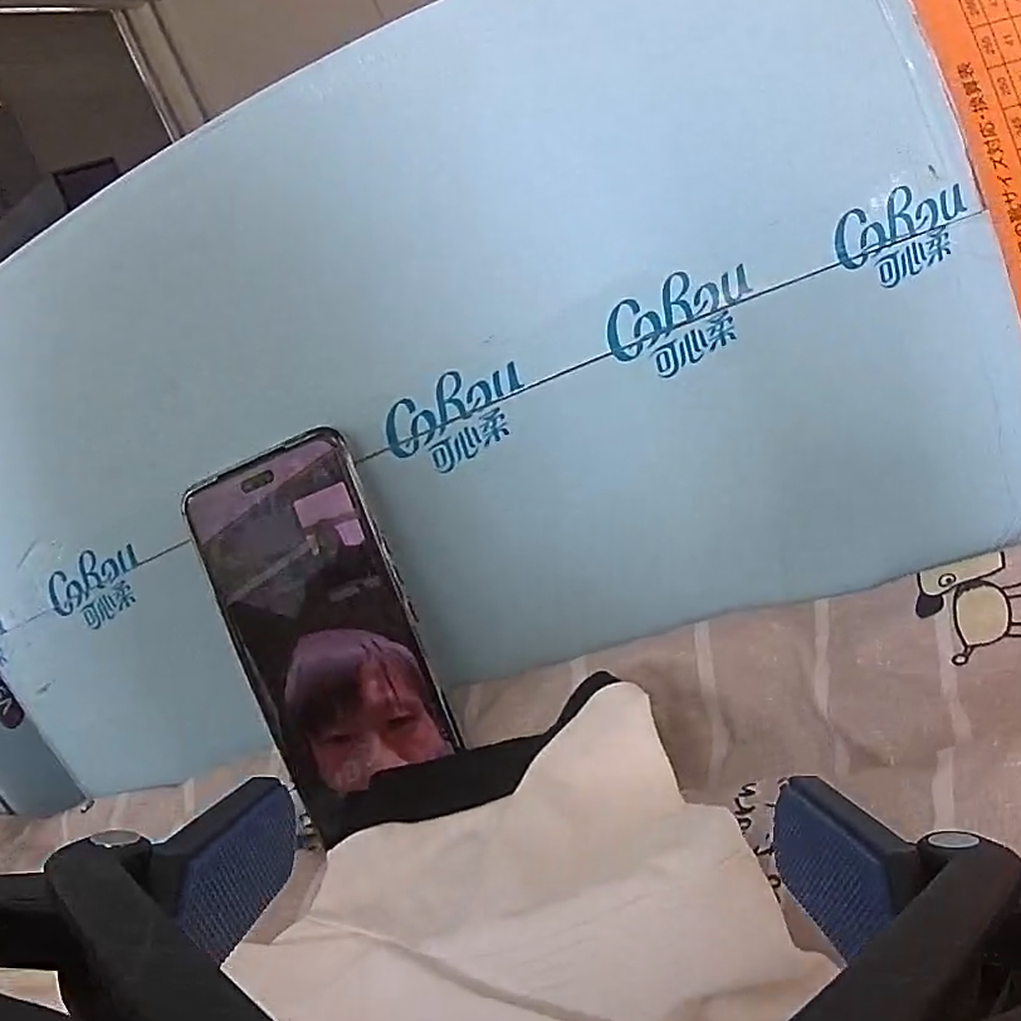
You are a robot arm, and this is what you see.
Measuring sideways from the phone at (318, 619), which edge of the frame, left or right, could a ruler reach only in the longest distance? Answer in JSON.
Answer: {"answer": "right"}
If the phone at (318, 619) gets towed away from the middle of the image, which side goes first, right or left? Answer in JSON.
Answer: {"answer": "left"}
